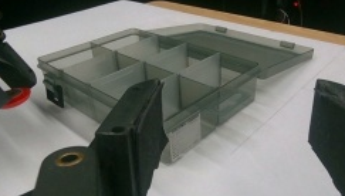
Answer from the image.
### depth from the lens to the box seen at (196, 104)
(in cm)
24

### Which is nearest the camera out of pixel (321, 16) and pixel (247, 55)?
pixel (247, 55)

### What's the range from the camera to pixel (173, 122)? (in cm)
22

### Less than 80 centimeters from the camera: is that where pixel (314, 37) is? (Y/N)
Y

